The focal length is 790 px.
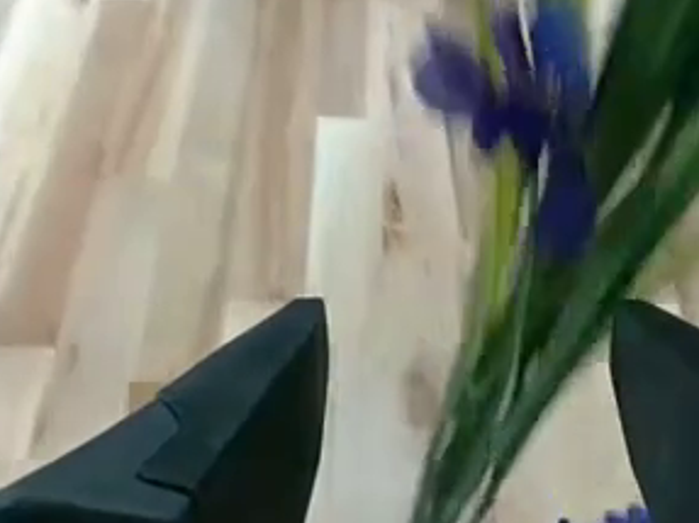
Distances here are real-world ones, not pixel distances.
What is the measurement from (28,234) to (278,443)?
1.449 feet

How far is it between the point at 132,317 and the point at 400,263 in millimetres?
156

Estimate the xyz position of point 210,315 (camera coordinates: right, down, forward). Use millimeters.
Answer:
(-77, 29, 455)

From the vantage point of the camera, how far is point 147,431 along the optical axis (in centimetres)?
7.0

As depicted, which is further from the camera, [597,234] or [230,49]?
[230,49]

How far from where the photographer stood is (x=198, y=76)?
1.811 ft

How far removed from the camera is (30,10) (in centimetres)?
58.4

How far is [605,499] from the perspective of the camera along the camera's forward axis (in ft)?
1.33

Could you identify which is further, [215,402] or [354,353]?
[354,353]

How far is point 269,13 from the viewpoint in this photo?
590 millimetres

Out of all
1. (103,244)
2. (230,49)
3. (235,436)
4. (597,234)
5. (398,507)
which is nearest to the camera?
(235,436)

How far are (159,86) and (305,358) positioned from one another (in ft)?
1.62

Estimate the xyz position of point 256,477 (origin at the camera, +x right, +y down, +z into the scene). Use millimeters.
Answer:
(-8, 19, 72)

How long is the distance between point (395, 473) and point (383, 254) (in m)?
0.13

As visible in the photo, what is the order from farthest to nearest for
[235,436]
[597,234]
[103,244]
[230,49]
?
[230,49], [103,244], [597,234], [235,436]

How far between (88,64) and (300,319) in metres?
0.51

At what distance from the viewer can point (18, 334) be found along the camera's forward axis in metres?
0.45

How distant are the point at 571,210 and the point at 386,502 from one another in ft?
0.98

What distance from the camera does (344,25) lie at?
1.916 feet

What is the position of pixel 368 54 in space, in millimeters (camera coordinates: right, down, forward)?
(15, -152, 568)

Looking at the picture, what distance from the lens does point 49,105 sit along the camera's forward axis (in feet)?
1.75

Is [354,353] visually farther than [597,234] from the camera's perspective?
Yes

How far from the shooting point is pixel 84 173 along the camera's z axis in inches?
19.88
